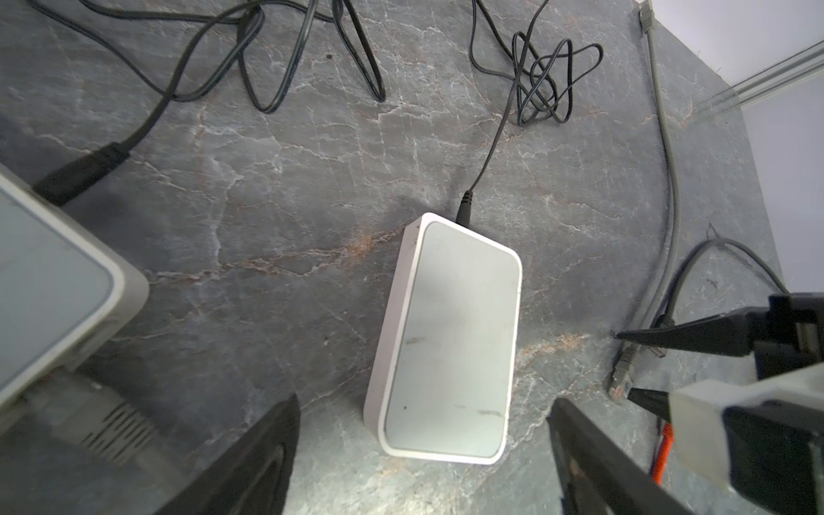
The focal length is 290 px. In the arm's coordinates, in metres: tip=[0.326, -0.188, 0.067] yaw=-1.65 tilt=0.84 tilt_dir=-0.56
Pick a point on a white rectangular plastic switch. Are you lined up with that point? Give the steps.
White rectangular plastic switch: at (436, 408)
Where the gripper would land if lowered straight down: (375, 400)
Offset right in the image ≈ 0.027 m
Offset up in the image ≈ -0.005 m
Image right, in the arm's axes = (cos(yaw), sin(yaw)) = (cos(-1.65), sin(-1.65)) = (-0.079, -0.997)
Image up, in the arm's axes = (-sin(yaw), cos(yaw)) = (0.997, -0.079)
Move = offset right × image right + offset up × image up = 0.027 × (-0.079, -0.997) + (-0.005) × (0.997, -0.079) = (-0.007, -0.027) m
Goal = tip + move = (0.326, -0.188) + (-0.007, -0.027) = (0.319, -0.215) m
Distance to move = √((-0.007)² + (-0.027)²) = 0.028 m
Lined up (within 0.02 m)? 0.028 ≥ 0.02, so no
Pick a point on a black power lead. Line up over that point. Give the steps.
Black power lead: at (81, 168)
Where the gripper would land if lowered straight down: (375, 400)
Offset right in the image ≈ -0.107 m
Offset up in the image ≈ 0.078 m
Image right, in the arm's axes = (cos(yaw), sin(yaw)) = (cos(-1.65), sin(-1.65)) = (-0.079, -0.997)
Image up, in the arm's axes = (-sin(yaw), cos(yaw)) = (0.997, -0.079)
Move = offset right × image right + offset up × image up = -0.107 × (-0.079, -0.997) + 0.078 × (0.997, -0.079) = (0.086, 0.101) m
Goal = tip + move = (0.326, -0.188) + (0.086, 0.101) = (0.412, -0.087) m
Distance to move = √(0.086² + 0.101²) = 0.133 m
Lined up before the move (within 0.02 m)? 0.133 ≥ 0.02, so no
